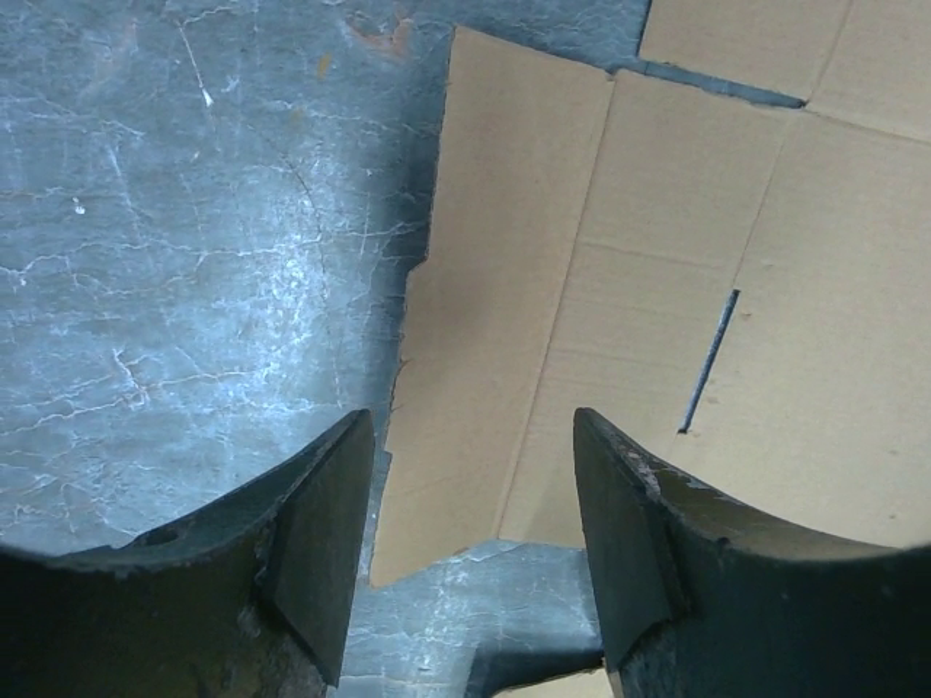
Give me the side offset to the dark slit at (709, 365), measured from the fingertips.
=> Right 3.6 inches.
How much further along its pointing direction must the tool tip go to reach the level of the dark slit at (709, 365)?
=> 1.9 inches.
